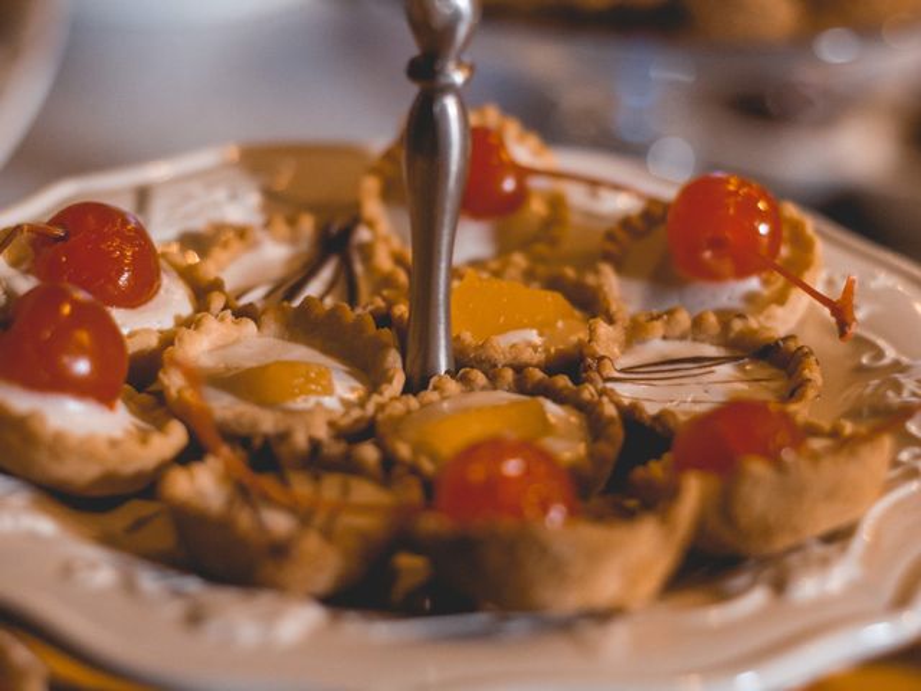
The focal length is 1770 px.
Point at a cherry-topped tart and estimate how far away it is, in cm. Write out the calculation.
Position in the image: (774, 475)
Edges: (636, 475), (884, 478)
Size in the image = sqrt((884 - 636)^2 + (478 - 475)^2) = 248 px
Real size: about 4.3 cm
Depth = focal length * real size / size in the image = 1770 * 4.3 / 248 = 30.7 cm
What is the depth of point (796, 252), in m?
0.398
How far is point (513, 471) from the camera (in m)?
0.303
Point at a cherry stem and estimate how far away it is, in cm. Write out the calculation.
Position in the image: (579, 179)
Edges: (514, 164), (648, 195)
Size in the image = sqrt((648 - 514)^2 + (195 - 164)^2) = 138 px
Real size: about 3.2 cm
Depth = focal length * real size / size in the image = 1770 * 3.2 / 138 = 41.0 cm
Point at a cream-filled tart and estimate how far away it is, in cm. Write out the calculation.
Position in the image: (566, 554)
Edges: (436, 569), (690, 540)
Size in the image = sqrt((690 - 436)^2 + (569 - 540)^2) = 256 px
Real size: about 4.2 cm
Depth = focal length * real size / size in the image = 1770 * 4.2 / 256 = 29.0 cm
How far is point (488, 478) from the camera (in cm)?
30.2
